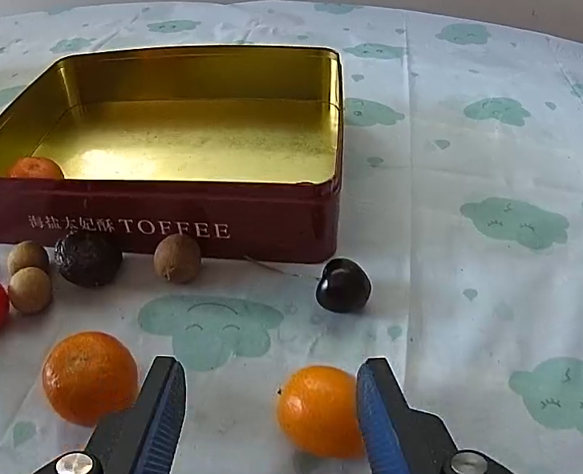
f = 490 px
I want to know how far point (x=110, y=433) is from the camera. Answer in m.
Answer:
0.085
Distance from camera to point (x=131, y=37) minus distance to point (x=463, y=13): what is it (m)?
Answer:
-0.120
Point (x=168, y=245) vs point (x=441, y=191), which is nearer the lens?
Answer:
point (x=168, y=245)
